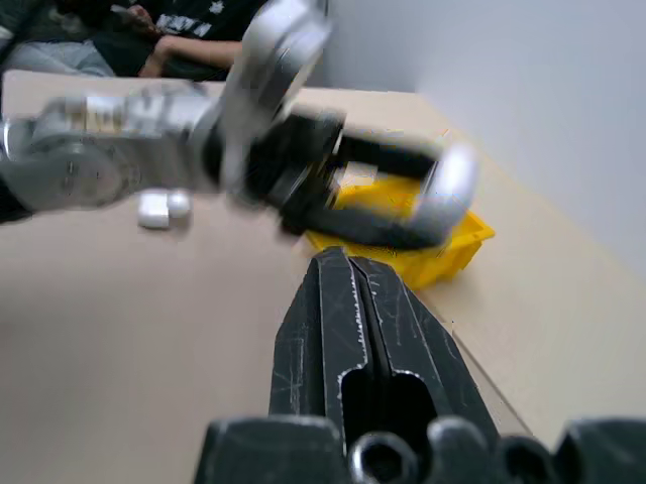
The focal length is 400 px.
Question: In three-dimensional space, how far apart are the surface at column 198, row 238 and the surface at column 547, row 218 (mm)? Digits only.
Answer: 542

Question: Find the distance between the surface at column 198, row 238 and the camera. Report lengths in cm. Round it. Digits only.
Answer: 41

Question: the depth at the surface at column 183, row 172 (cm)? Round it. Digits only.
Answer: 25

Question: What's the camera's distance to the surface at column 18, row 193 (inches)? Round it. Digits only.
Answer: 9

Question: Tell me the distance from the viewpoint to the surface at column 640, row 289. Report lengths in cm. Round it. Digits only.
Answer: 54

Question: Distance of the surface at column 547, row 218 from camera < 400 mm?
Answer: no

